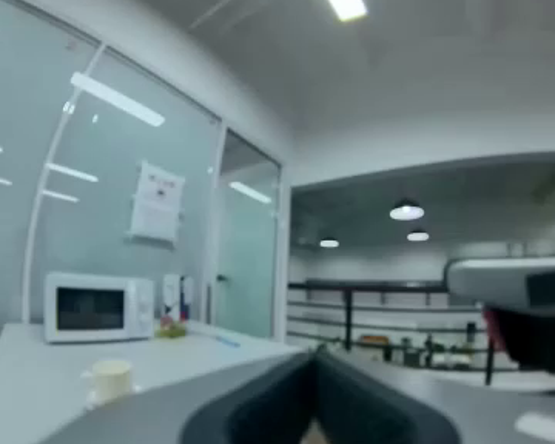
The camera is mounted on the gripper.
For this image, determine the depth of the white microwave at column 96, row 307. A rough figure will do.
About 0.8 meters
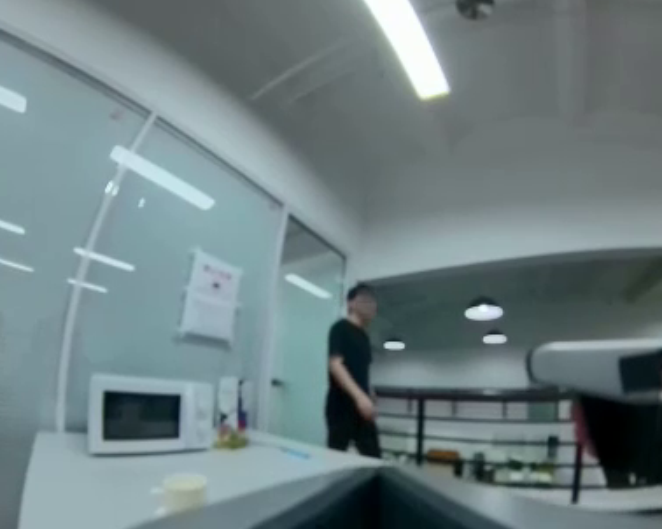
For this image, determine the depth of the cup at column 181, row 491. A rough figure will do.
About 0.3 meters
